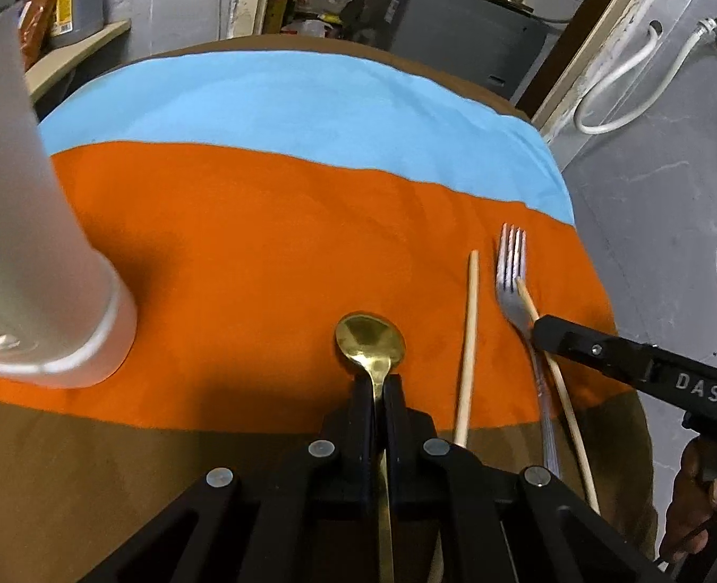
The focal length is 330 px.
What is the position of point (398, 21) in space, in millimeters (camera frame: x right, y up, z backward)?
(99, 772, -693)

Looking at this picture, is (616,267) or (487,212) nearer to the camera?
(487,212)

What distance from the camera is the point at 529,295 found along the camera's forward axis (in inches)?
7.30

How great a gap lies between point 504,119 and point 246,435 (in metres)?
0.355

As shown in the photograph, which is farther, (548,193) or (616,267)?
(616,267)

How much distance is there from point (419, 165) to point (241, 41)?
23.5 cm

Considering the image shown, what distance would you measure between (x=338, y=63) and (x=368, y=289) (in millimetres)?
220

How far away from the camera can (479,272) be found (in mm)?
180

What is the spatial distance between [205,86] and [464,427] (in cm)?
27.0

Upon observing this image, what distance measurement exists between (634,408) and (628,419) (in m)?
0.016

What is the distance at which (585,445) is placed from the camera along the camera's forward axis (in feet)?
0.451

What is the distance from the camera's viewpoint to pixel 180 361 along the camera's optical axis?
0.378 ft

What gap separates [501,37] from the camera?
72.0 centimetres

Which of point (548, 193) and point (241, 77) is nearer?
point (241, 77)

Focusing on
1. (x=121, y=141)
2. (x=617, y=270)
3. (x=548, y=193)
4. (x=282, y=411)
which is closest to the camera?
(x=282, y=411)

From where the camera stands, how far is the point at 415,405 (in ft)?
0.425

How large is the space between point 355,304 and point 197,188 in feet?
0.338

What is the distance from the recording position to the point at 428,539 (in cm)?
9.9

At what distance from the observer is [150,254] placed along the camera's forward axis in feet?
0.427

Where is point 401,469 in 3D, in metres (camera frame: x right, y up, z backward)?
(0.010, -0.043, -0.071)

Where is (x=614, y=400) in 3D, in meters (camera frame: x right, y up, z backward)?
(0.172, -0.073, -0.161)

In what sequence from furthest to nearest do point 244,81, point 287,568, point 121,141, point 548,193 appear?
point 548,193, point 244,81, point 121,141, point 287,568

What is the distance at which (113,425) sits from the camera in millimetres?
94
